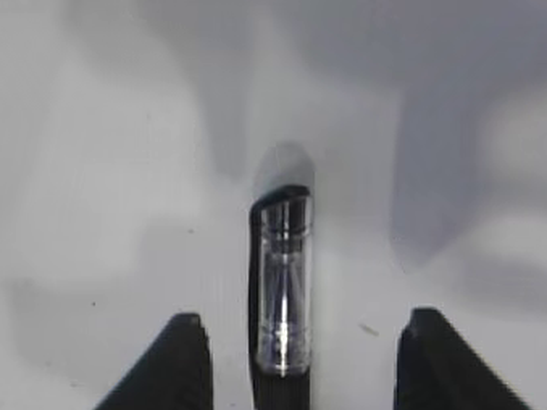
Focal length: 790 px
the point at [104, 58]-the point at [66, 259] closer to camera = the point at [104, 58]
the point at [278, 21] compared to the point at [204, 357], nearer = the point at [204, 357]
foreground pick, the point at [181, 200] vs the point at [418, 44] = the point at [418, 44]
